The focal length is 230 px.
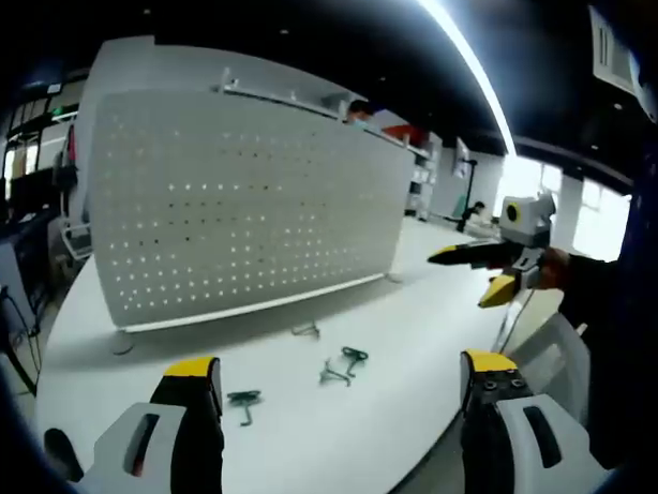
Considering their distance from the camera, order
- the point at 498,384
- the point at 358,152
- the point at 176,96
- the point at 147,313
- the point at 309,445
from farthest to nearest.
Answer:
the point at 358,152
the point at 147,313
the point at 176,96
the point at 309,445
the point at 498,384

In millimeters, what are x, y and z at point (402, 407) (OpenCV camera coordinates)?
(96, 215, 238)

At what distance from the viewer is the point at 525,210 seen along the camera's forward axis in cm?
20.2

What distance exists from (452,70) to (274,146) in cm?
322.3

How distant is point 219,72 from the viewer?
6.261ft

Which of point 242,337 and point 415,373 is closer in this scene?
point 415,373

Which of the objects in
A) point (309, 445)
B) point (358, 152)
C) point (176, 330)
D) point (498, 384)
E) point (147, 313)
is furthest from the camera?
point (358, 152)

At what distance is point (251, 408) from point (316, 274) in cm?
31.9

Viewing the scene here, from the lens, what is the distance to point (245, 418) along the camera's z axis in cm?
19.9

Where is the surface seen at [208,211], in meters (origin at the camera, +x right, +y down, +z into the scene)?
(-0.182, -0.054, 0.307)

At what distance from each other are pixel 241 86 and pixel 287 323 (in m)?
2.946

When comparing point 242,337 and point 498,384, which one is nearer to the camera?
point 498,384

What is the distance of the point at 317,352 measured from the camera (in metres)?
0.337

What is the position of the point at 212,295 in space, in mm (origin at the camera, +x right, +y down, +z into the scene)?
(-202, 82, 353)

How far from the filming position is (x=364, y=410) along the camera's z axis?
0.234 metres

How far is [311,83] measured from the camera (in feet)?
8.691

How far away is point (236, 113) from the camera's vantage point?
277 millimetres

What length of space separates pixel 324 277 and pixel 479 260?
0.332m

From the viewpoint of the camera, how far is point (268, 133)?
32.2 cm

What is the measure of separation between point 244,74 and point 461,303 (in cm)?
314.6

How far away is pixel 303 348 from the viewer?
33.9 cm

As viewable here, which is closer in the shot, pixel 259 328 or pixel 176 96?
pixel 176 96

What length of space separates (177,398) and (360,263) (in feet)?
1.771
